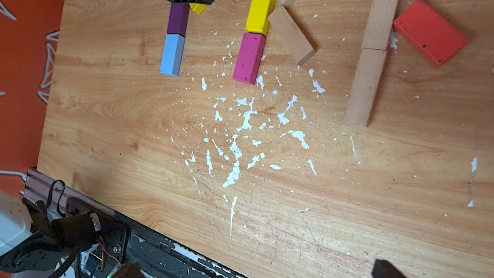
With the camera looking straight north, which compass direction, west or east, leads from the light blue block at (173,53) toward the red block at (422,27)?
east
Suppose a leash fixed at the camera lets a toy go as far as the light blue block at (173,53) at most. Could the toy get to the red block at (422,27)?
yes
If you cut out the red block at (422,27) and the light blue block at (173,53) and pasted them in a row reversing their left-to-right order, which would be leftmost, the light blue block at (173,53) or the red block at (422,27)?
the red block
